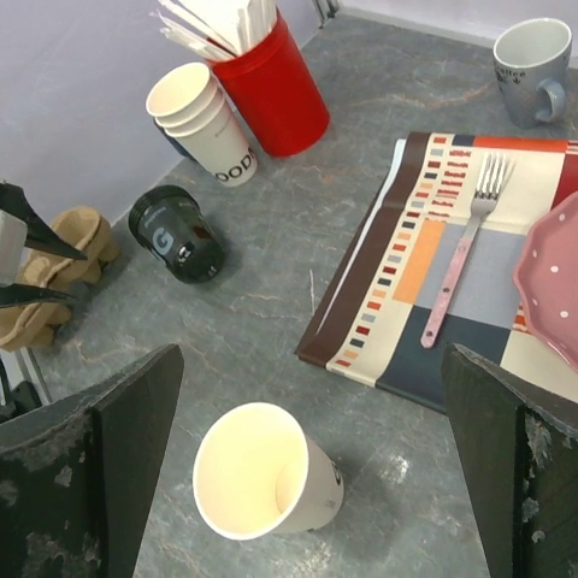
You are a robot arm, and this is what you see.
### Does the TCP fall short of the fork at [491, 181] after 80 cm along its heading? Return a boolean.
False

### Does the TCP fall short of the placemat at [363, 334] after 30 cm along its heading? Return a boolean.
False

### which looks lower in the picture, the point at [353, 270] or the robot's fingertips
The robot's fingertips

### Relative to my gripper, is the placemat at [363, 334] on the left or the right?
Right

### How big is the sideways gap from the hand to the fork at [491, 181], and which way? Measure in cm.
Right 18.5 cm

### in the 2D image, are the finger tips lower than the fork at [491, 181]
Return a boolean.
True

